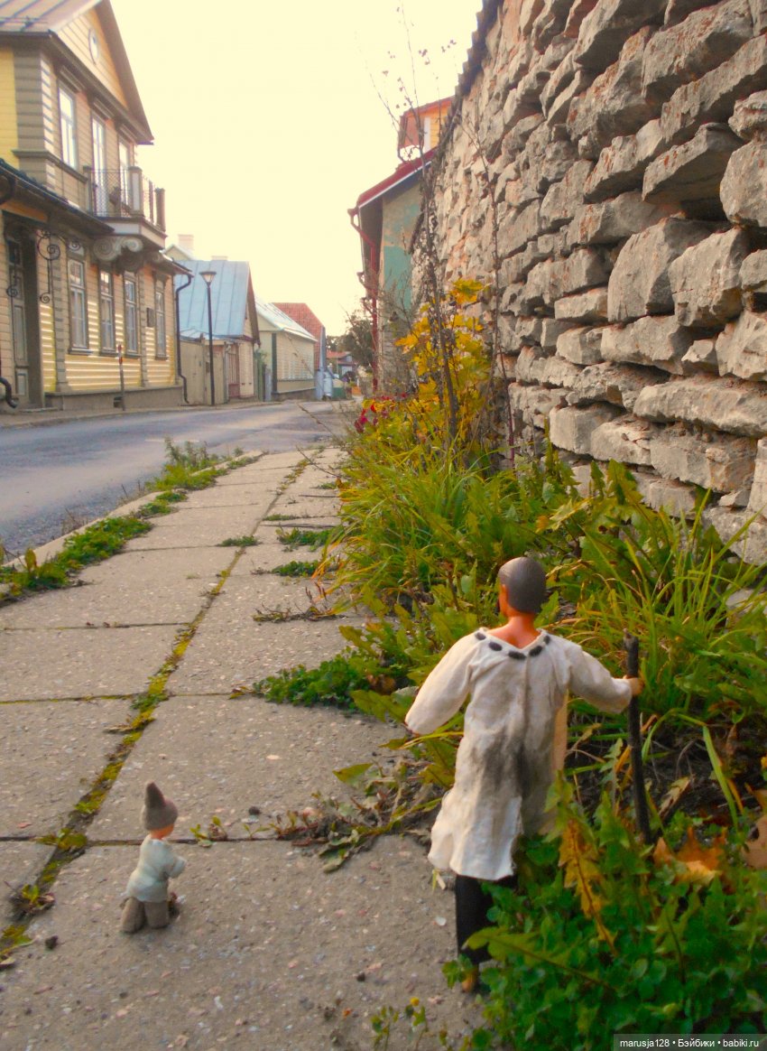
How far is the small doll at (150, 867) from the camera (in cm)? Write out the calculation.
Edges: (153, 782), (128, 934)
Actual span: about 27.3 cm
Apparent span = sqrt((153 - 128)^2 + (934 - 782)^2) = 154 px
Focal length: about 920 px
Depth = focal length * actual span / apparent span = 920 * 27.3 / 154 = 163.1 cm
